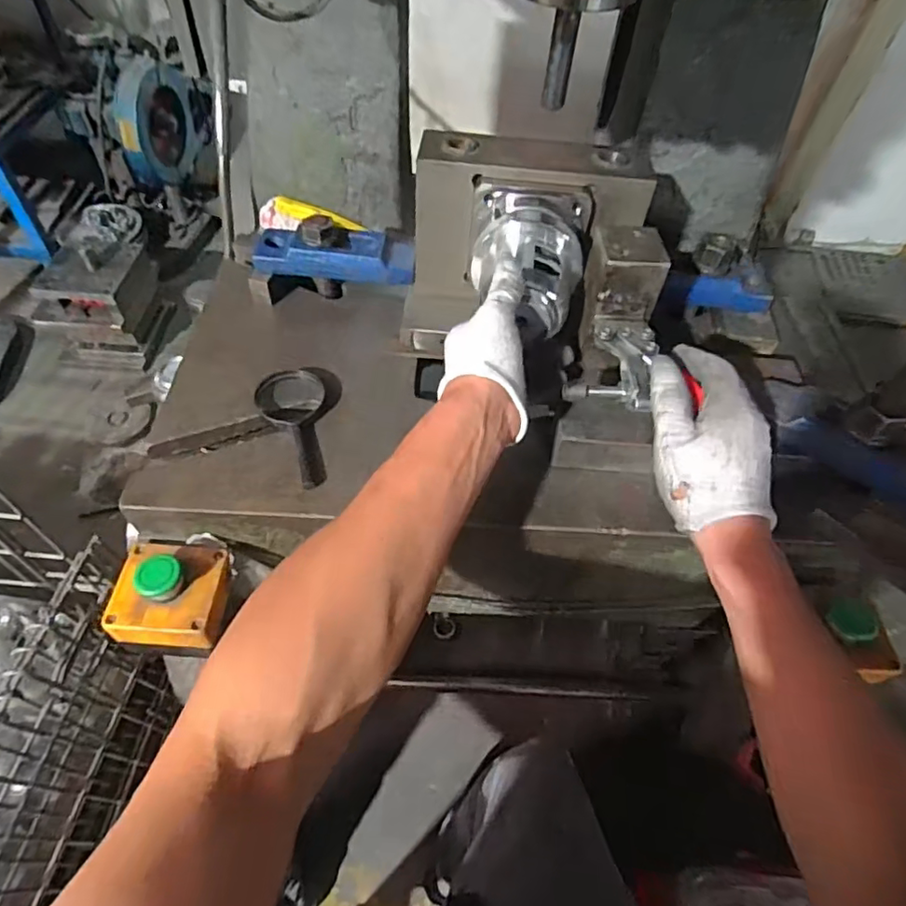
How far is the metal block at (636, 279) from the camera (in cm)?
45.0
